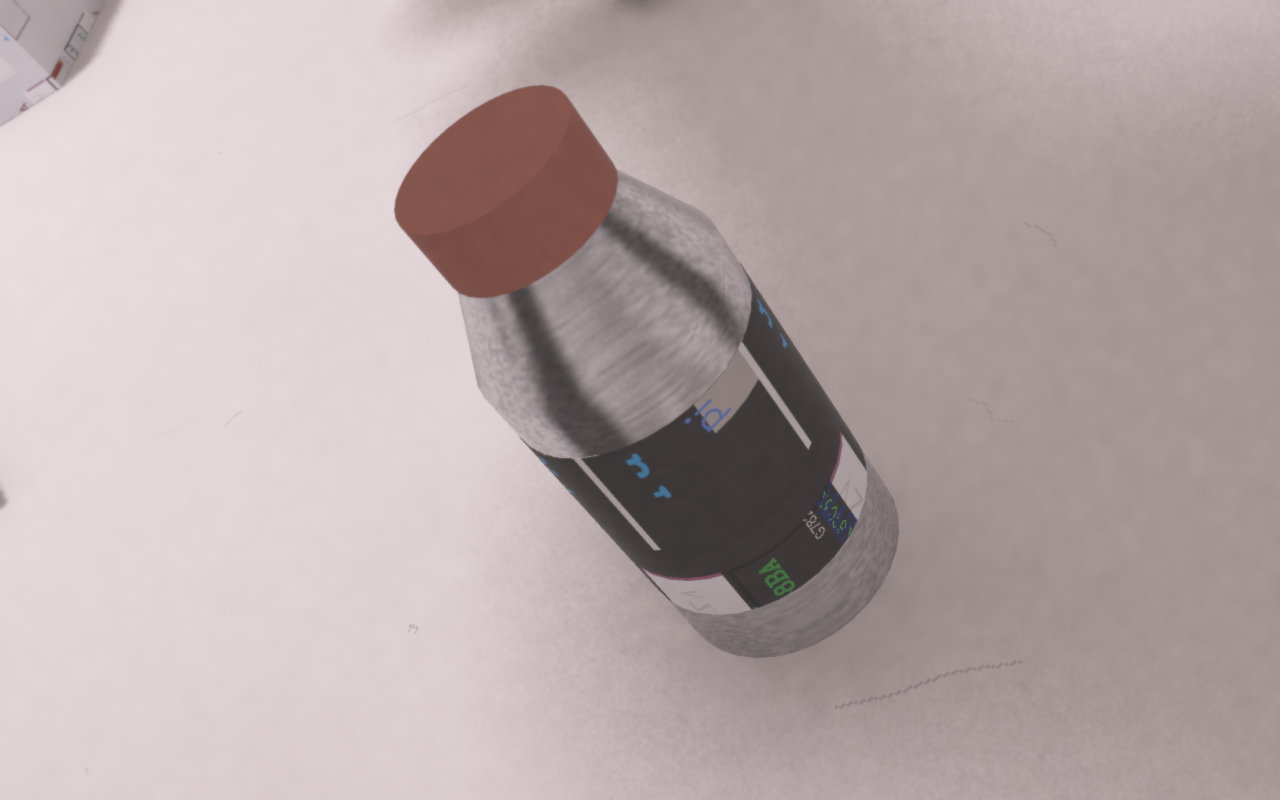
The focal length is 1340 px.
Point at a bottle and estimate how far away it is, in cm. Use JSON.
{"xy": [650, 377], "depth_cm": 19.2}
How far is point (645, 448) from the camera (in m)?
0.199
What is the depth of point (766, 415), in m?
0.207
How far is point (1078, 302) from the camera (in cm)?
25.5
